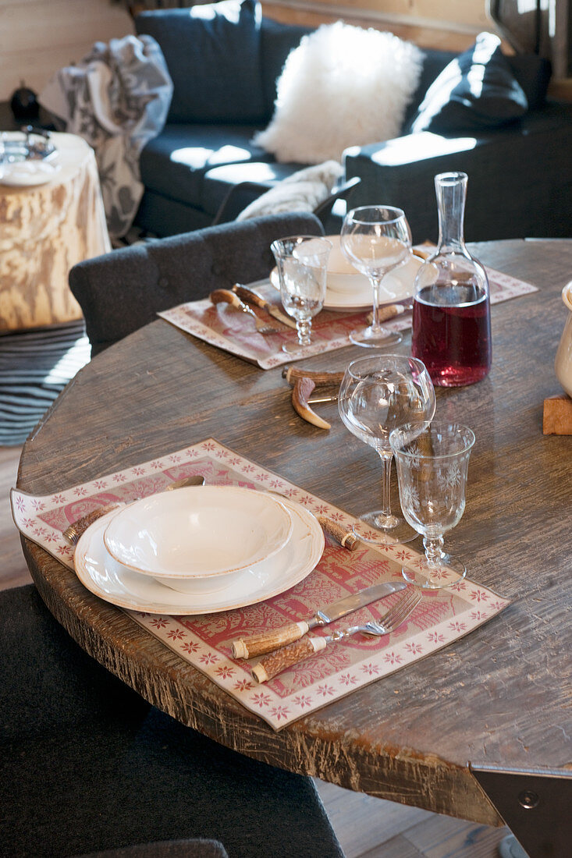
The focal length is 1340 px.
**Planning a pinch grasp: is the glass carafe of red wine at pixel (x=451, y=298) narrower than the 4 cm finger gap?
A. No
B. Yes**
A

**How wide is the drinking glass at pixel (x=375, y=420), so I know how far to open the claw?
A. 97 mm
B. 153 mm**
A

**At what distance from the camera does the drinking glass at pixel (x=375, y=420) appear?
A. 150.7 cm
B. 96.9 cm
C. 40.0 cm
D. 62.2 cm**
A

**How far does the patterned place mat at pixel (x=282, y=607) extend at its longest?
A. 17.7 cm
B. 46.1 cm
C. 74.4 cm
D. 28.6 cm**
B

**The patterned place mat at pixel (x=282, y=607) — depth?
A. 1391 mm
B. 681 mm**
A

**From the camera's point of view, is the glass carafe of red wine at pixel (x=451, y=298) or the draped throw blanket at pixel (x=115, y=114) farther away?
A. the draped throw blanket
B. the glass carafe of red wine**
A

